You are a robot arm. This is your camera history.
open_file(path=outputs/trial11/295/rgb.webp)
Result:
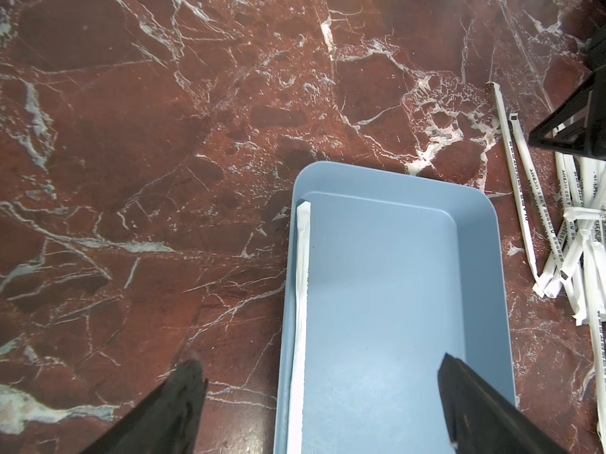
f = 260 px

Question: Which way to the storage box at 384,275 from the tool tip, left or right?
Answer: Right.

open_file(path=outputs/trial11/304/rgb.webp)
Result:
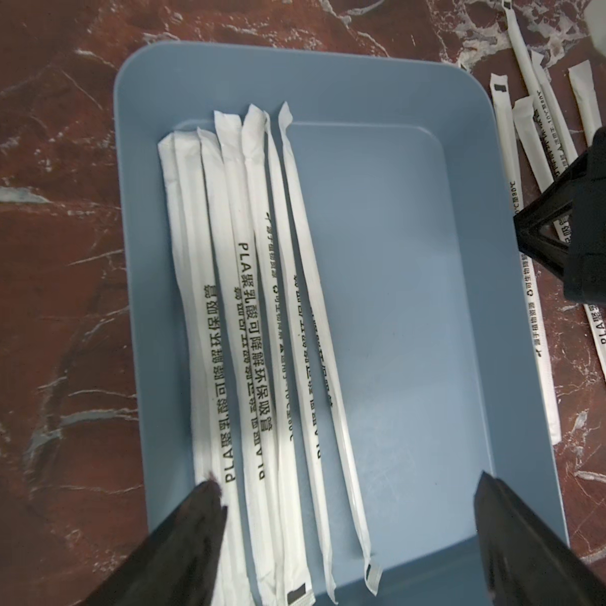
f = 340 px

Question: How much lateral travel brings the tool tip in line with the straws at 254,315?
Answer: Left 4.8 centimetres.

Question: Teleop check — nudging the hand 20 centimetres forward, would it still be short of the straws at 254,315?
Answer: Nope.

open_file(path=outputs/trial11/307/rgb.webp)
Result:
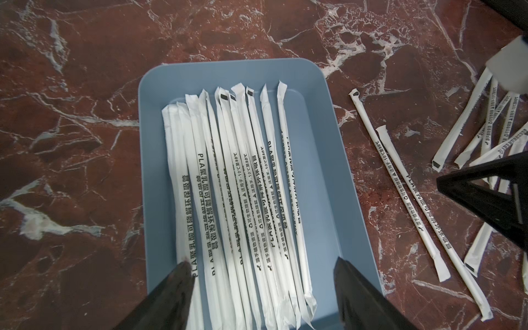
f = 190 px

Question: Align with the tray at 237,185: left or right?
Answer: Left.

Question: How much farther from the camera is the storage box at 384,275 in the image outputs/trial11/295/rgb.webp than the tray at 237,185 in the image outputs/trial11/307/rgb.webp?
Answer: 3.8 centimetres.

